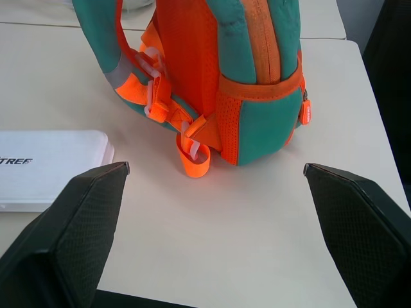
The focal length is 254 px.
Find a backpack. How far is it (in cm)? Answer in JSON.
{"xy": [250, 76], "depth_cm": 17.0}
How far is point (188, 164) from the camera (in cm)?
23.7
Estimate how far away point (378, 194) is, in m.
0.068
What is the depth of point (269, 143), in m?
0.218
